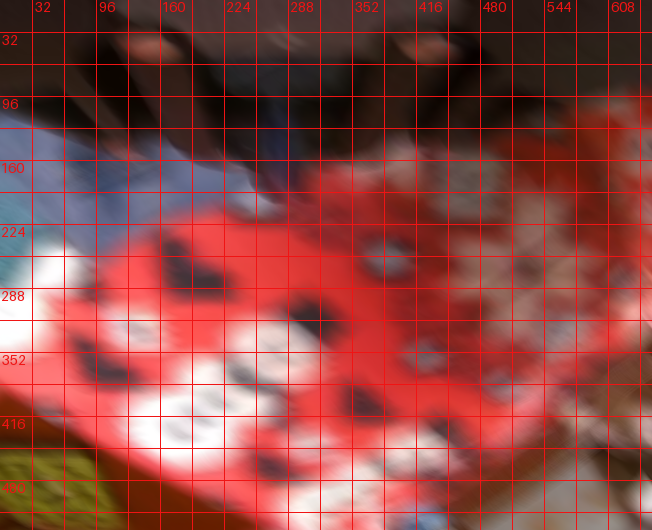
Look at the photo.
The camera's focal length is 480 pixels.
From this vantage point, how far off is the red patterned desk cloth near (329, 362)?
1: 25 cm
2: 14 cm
1: 25 cm
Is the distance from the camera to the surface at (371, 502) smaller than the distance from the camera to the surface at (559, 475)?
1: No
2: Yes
2: Yes
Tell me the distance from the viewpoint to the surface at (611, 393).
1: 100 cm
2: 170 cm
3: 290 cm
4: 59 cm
1: 100 cm
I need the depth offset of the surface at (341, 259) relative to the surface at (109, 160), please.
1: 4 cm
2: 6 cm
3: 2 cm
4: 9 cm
2: 6 cm
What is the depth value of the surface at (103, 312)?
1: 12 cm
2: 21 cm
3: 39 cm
2: 21 cm
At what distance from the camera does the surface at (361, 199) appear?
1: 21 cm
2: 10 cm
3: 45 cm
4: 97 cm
1: 21 cm
